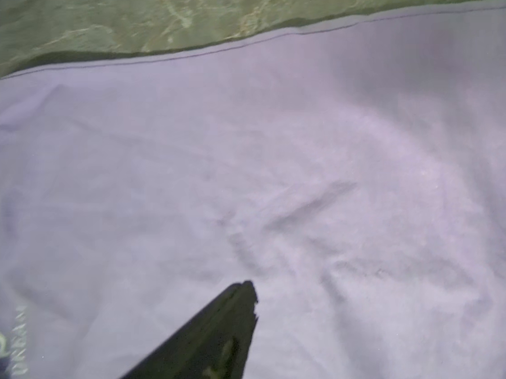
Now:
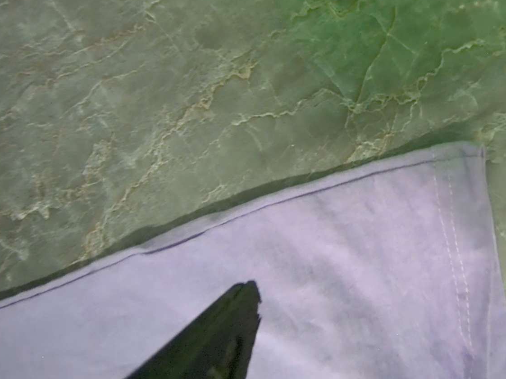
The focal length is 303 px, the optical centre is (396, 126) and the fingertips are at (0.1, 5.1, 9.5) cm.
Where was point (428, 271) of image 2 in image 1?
out of view
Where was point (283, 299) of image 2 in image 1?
[403, 98]
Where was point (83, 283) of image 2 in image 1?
[236, 52]
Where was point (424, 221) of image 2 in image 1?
out of view
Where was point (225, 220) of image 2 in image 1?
[374, 18]
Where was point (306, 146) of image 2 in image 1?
out of view
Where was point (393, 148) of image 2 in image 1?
out of view
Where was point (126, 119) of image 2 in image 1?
out of view
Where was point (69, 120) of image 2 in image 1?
out of view
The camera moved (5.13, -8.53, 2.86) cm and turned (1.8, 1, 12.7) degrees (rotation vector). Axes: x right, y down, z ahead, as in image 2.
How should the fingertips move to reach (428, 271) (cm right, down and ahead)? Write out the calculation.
Match in image 1: out of view, so can't triangulate
Depth by eye ≈ 13.9 cm
Right of the camera ≈ 1.5 cm
Down from the camera ≈ 6.2 cm
Offset = (right, down, depth) - fingertips = (1.5, 6.2, 13.9) - (0.1, 5.1, 9.5) = (1.4, 1.1, 4.4) cm
Would closing now pinch that exact spot? no
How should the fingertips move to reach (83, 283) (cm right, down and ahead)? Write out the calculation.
Match in image 1: (236, 52)
Lens distortion: small, but non-square pixels can throw off triangulation
Depth by eye ≈ 15.3 cm
Right of the camera ≈ -15.9 cm
Down from the camera ≈ 7.4 cm
Offset = (right, down, depth) - fingertips = (-15.9, 7.4, 15.3) - (0.1, 5.1, 9.5) = (-16.0, 2.3, 5.8) cm
Would closing now pinch that exact spot? no
